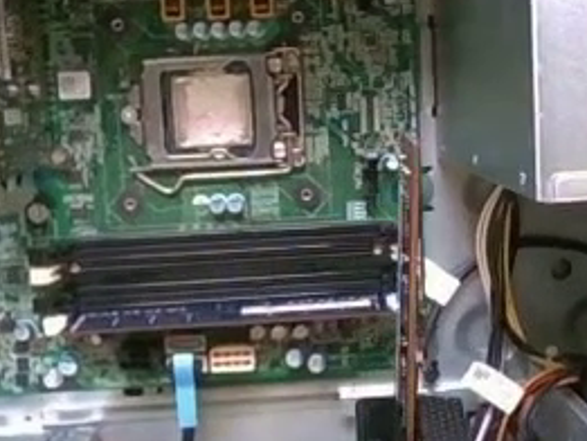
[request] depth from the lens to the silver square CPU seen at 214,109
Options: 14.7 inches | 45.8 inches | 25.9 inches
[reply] 14.7 inches
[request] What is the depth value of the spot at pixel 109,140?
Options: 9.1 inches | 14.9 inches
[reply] 14.9 inches
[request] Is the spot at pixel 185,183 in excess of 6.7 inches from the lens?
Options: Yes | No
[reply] Yes
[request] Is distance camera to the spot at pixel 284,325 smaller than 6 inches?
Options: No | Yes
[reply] No
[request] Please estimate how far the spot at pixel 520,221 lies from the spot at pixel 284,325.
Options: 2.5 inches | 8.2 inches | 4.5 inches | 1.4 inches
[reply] 4.5 inches
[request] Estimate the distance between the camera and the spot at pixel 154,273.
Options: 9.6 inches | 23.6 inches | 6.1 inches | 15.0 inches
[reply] 15.0 inches
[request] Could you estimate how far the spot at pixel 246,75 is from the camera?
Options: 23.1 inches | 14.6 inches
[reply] 14.6 inches
